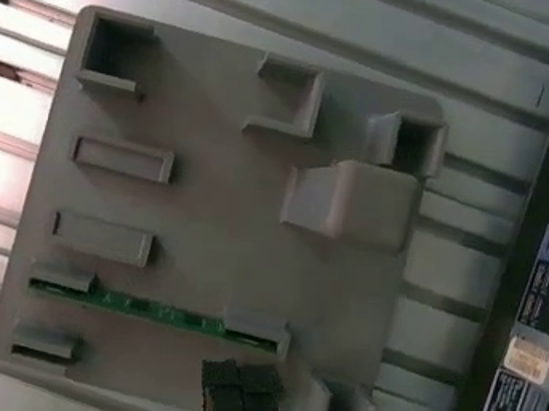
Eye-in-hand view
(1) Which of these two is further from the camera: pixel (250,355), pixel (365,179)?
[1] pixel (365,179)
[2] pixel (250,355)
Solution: [2] pixel (250,355)
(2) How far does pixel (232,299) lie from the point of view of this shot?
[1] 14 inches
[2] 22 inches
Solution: [1] 14 inches
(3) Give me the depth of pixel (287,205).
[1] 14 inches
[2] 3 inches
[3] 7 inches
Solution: [1] 14 inches
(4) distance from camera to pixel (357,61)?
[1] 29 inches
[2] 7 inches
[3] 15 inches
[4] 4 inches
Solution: [3] 15 inches
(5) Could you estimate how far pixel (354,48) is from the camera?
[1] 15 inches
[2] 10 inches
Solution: [1] 15 inches
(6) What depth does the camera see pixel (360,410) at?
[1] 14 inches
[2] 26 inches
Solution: [1] 14 inches
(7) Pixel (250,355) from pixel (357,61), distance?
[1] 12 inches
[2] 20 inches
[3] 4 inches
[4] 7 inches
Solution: [4] 7 inches
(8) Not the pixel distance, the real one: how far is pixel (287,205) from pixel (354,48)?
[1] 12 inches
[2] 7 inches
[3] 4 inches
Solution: [3] 4 inches
